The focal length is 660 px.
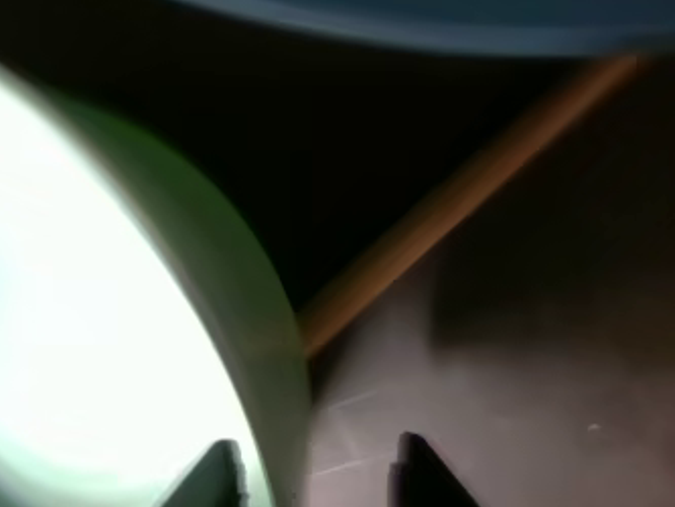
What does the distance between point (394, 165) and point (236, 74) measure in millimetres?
30

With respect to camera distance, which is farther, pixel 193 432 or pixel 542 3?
pixel 193 432

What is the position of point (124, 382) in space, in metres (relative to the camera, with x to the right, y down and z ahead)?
(-0.041, 0.025, 0.125)

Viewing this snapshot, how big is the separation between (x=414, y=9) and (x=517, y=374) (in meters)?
0.06

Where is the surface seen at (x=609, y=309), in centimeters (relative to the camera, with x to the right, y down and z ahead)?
(4.5, 0.9, 11.1)

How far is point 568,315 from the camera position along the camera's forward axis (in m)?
0.11

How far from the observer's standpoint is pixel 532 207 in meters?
0.11

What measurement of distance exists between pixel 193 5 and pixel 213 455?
0.07m

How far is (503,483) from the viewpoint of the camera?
0.12m

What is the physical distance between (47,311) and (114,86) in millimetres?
45

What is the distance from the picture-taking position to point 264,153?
11.2 centimetres

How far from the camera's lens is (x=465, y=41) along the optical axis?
4.02 inches

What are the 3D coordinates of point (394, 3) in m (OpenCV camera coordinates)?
(0.009, -0.039, 0.102)

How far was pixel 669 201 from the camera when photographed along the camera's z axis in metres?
0.10

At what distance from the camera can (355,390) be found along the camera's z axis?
0.403 ft

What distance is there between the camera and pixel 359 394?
0.403 feet

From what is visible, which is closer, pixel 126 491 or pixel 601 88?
pixel 601 88

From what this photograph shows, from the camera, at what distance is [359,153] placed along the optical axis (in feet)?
0.36

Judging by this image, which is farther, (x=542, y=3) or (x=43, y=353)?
(x=43, y=353)

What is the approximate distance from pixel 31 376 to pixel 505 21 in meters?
0.11

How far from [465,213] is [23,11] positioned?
0.08 metres
